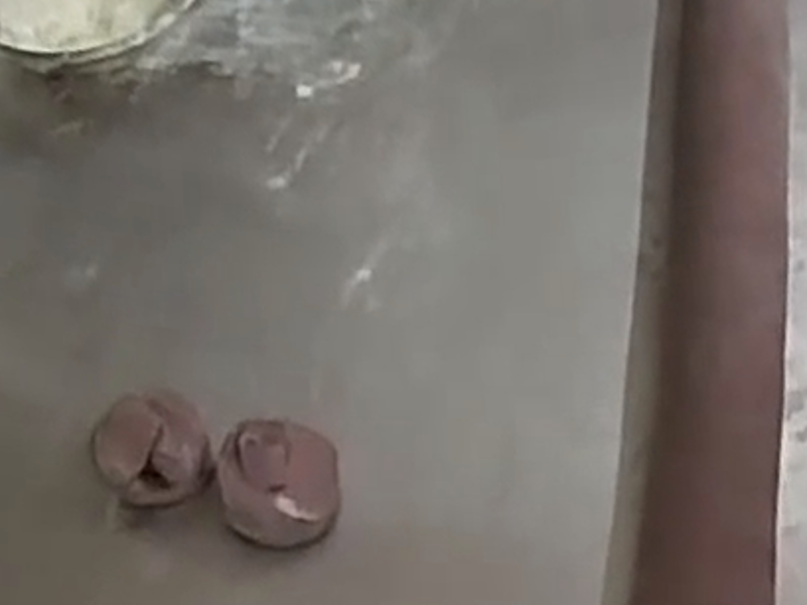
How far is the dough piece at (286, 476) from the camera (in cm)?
61.2
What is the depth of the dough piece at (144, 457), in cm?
62.3
